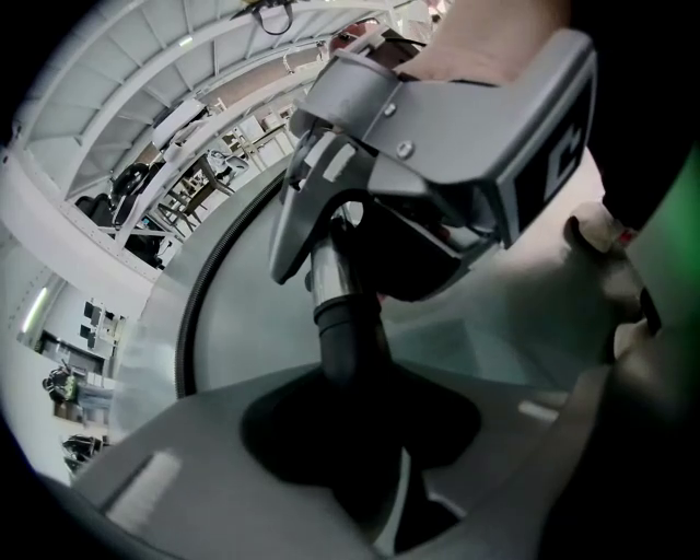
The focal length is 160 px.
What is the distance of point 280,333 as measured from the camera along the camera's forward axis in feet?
0.730

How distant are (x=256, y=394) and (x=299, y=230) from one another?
9.35 inches

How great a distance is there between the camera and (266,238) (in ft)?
1.115

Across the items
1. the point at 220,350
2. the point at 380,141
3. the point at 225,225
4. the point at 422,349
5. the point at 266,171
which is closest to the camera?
the point at 380,141

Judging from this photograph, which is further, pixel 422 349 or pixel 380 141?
pixel 422 349

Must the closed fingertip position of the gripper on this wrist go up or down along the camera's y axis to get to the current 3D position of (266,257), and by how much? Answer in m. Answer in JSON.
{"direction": "up", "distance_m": 0.097}

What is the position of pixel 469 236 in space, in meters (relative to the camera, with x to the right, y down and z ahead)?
(0.065, -0.024, 0.081)

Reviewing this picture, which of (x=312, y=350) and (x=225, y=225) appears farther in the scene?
(x=225, y=225)

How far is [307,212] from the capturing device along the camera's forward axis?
0.328 ft

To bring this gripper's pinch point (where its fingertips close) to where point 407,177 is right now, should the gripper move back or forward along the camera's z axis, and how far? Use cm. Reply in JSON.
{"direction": "back", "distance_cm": 5.6}

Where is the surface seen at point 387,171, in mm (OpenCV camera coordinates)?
(13, -45, 60)

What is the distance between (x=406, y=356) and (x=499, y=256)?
0.185 meters

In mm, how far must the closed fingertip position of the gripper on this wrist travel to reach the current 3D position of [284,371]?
150

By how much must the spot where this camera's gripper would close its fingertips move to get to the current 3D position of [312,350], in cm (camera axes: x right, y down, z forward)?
(-6.3, 3.9, 8.9)

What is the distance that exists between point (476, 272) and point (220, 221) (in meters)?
0.776

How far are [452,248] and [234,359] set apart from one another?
0.326 metres

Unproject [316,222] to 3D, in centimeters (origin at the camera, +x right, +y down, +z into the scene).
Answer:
(-2.5, -3.7, 10.3)

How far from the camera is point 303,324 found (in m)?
0.220

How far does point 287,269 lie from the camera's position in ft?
0.399

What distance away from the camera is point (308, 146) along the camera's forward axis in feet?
0.302

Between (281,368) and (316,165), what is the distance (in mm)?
233

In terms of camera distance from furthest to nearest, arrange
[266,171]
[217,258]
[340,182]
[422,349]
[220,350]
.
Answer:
[266,171] → [217,258] → [220,350] → [422,349] → [340,182]

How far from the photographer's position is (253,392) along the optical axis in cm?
18.9

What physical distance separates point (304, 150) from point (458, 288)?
0.211 meters

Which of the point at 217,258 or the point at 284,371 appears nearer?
the point at 284,371

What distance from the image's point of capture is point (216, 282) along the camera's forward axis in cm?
32.6

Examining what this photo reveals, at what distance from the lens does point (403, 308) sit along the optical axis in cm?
19.3
